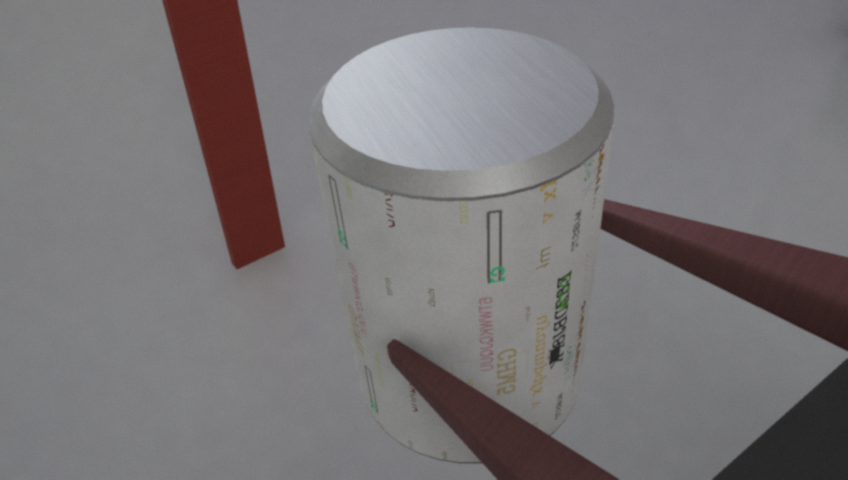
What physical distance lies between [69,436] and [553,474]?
1766 millimetres

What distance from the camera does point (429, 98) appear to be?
0.565 ft

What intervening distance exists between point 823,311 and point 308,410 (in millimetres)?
1602

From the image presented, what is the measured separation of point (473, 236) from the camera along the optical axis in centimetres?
15.7

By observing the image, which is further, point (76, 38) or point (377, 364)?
point (76, 38)

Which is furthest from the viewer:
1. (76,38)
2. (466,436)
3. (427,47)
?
(76,38)

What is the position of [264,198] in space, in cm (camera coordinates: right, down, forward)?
(-43.8, -11.4, 198.5)

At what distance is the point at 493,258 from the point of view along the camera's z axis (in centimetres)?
16.2

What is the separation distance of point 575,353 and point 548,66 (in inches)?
3.20

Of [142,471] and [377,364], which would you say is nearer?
[377,364]

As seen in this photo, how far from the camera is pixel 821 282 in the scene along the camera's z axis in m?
0.183

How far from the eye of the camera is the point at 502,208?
152mm

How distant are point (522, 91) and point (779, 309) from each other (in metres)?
0.091

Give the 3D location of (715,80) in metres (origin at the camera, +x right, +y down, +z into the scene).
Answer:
(1.141, -0.624, 2.832)

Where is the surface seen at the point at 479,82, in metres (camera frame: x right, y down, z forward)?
(0.014, -0.038, 0.176)

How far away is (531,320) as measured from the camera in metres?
0.180

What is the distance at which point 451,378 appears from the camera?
173 mm

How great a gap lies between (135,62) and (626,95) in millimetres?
2016

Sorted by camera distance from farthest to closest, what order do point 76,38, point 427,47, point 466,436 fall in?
point 76,38
point 427,47
point 466,436

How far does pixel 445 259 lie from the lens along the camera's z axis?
16.2 centimetres

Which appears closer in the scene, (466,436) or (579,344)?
(466,436)

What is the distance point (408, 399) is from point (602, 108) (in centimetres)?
9.5

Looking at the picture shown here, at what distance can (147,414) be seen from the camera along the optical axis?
1695 mm
